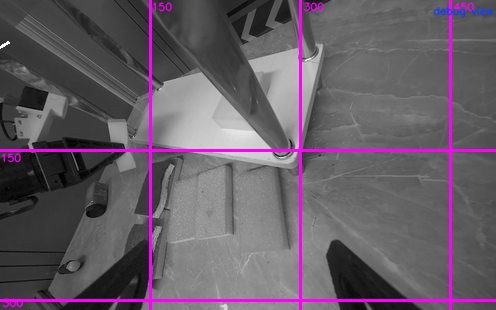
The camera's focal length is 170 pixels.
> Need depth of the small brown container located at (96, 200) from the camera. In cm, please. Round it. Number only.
53
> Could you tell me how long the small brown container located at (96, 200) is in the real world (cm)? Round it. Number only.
11
